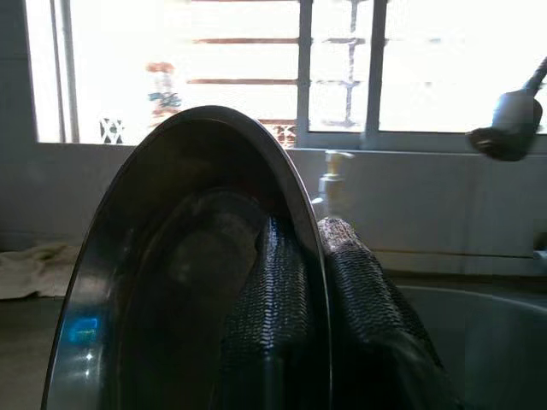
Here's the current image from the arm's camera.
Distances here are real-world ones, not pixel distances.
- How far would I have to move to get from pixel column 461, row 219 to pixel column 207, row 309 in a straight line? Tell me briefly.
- Around 47.8cm, point to point.
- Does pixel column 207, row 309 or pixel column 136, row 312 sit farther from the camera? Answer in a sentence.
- Pixel column 136, row 312 is further away.
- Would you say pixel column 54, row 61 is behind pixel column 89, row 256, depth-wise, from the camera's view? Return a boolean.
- true
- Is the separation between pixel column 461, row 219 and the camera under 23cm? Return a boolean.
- false
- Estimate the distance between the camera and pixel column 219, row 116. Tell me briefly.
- Roughly 12.5cm from the viewpoint.
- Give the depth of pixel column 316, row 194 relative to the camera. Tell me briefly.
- Maybe 53.3cm.
